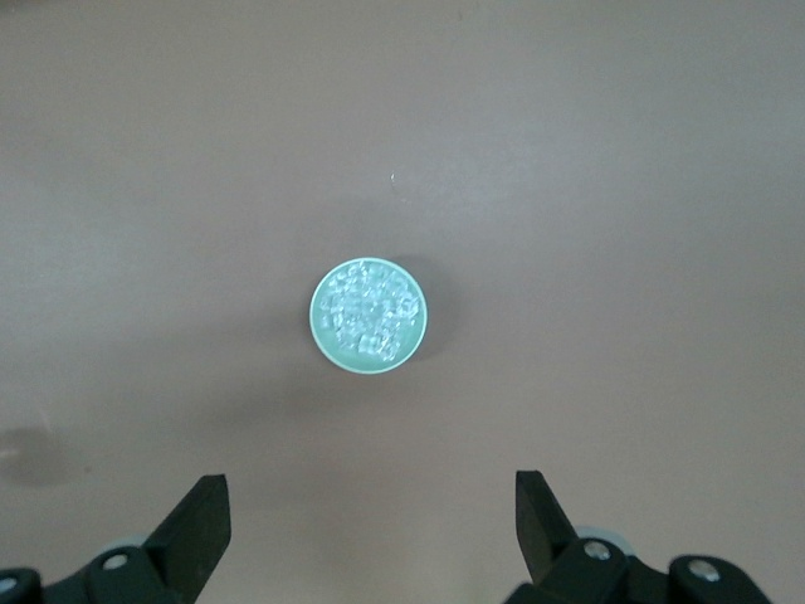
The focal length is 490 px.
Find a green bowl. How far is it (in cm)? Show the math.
Location: (359, 361)
Endpoints: (310, 316), (427, 316)
Span in the image = 427 - 310 = 117 px
Actual span ≈ 13.6 cm
Distance from the camera = focal length × actual span / span in the image = 490 × 13.6 / 117 = 57.0 cm
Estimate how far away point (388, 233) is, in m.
0.597
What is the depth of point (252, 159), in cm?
58.8
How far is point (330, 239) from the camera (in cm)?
60.0
